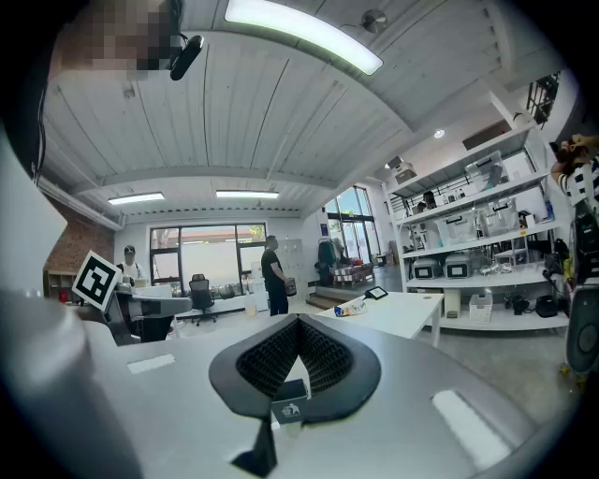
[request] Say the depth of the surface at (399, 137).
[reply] 1677 mm
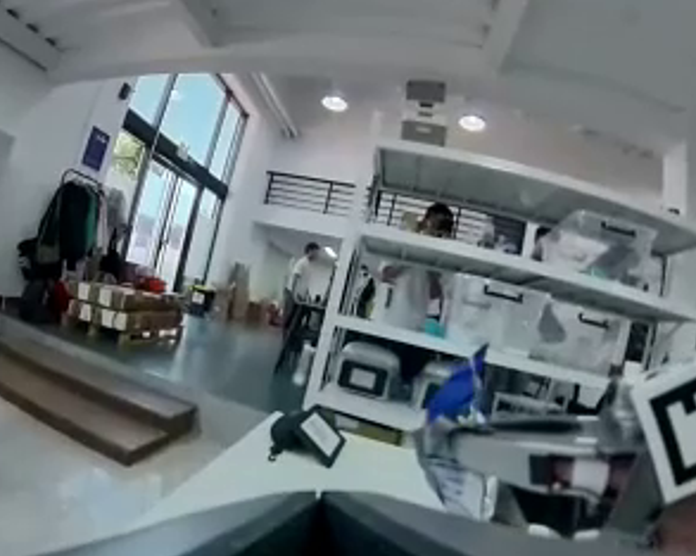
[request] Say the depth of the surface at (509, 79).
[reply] 2110 mm
